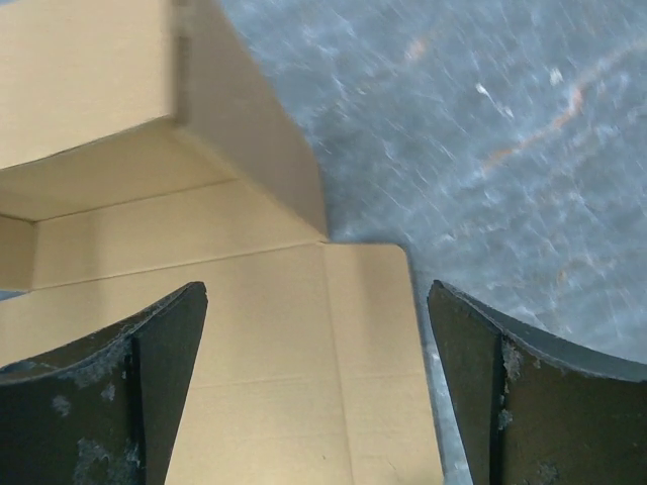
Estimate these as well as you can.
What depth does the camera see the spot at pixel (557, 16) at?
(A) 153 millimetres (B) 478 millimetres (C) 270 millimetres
C
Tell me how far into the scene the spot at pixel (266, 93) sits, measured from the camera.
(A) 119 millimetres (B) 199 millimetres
B
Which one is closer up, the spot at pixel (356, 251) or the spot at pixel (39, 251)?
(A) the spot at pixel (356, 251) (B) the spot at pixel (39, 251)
A
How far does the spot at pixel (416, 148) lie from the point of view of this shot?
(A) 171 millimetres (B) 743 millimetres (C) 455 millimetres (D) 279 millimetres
D
